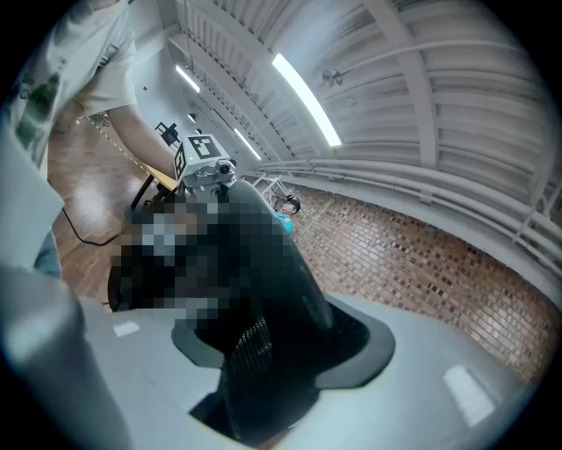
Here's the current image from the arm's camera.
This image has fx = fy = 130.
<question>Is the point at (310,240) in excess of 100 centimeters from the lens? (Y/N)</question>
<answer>Y</answer>
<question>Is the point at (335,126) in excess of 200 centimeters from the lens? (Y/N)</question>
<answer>N</answer>
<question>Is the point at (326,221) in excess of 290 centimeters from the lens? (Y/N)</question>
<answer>N</answer>
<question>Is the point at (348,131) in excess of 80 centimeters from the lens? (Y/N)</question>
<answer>Y</answer>
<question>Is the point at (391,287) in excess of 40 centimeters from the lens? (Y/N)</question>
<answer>Y</answer>
